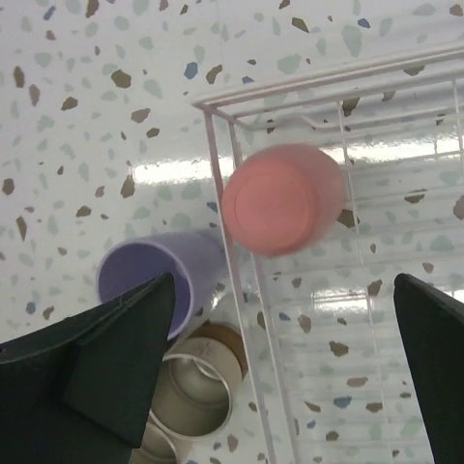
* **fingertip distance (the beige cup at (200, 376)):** 26.8 centimeters
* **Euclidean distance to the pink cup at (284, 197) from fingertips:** 6.1 centimeters
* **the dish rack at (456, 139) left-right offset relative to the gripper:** right: 14.5 centimeters
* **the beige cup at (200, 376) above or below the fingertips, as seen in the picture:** below
